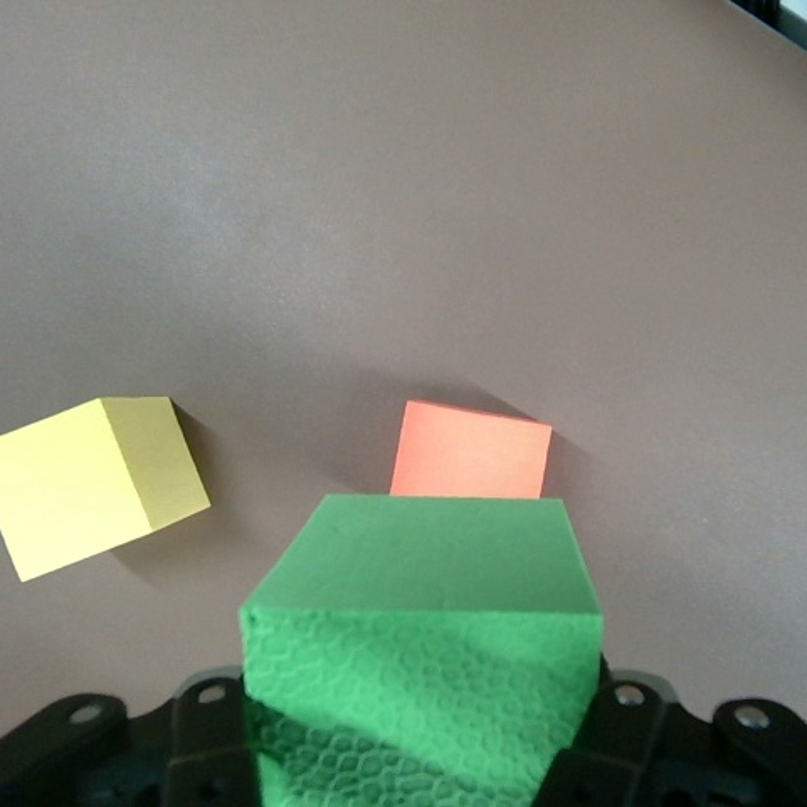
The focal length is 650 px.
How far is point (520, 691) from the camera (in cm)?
11.3
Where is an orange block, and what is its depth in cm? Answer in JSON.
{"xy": [473, 451], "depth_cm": 27.1}
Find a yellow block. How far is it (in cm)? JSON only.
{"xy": [88, 485], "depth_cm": 26.8}
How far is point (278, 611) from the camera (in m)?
0.109
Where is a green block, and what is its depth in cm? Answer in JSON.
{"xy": [421, 622], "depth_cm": 11.0}
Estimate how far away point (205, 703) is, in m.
0.110
